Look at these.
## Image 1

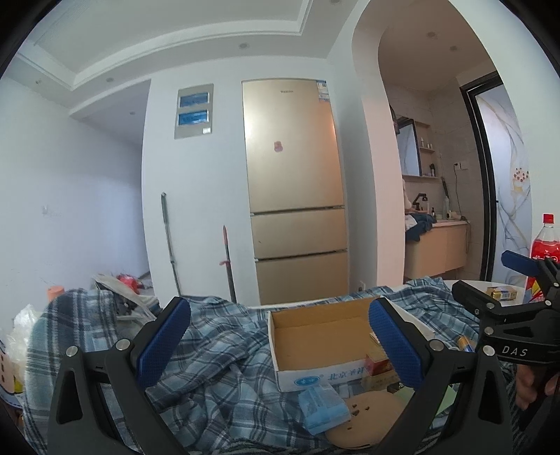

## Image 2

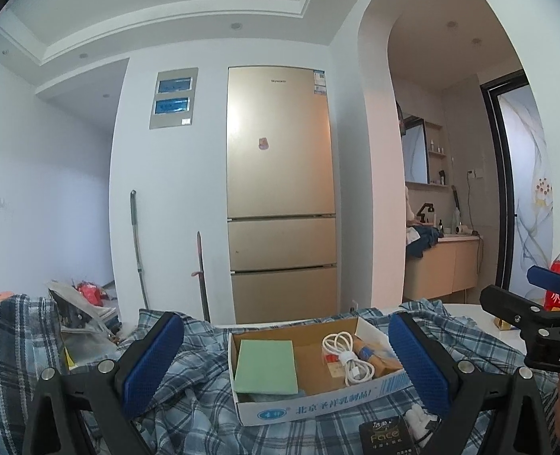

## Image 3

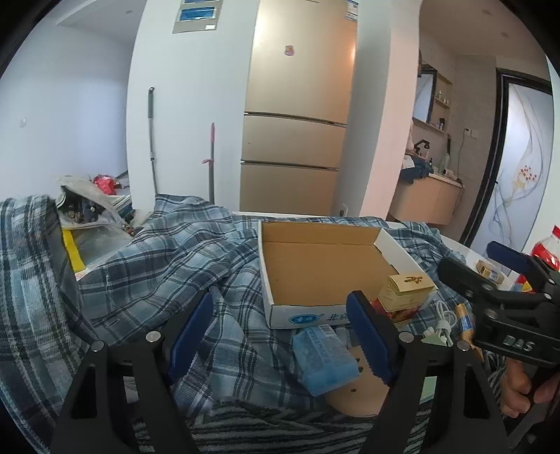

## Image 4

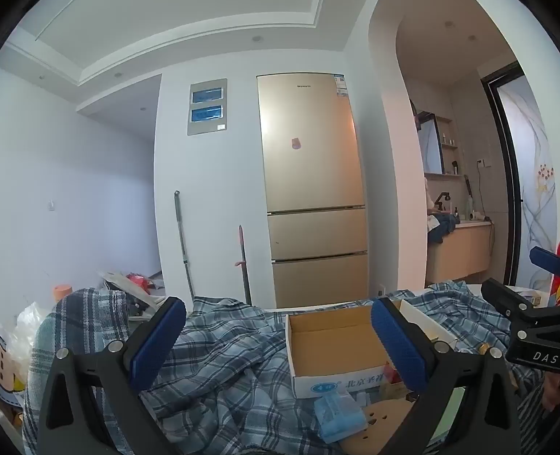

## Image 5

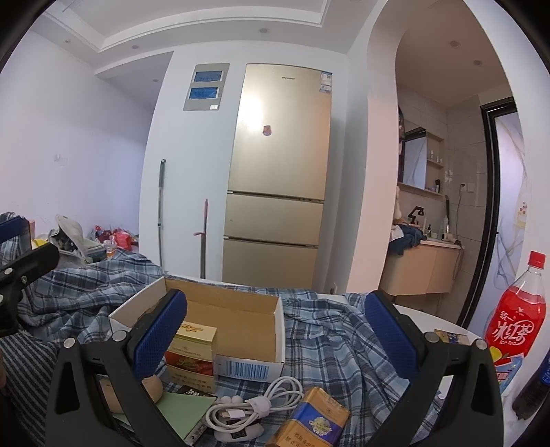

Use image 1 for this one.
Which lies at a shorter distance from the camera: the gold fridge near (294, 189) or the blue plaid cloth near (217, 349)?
the blue plaid cloth
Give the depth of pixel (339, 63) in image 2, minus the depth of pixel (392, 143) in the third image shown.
16.8 inches
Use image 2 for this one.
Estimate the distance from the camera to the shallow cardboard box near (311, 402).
8.4 inches
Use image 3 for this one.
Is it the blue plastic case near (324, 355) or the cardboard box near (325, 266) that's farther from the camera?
the cardboard box
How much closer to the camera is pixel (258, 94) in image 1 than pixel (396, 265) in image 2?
11.5 inches
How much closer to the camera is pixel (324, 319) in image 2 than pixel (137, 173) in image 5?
95.2 inches
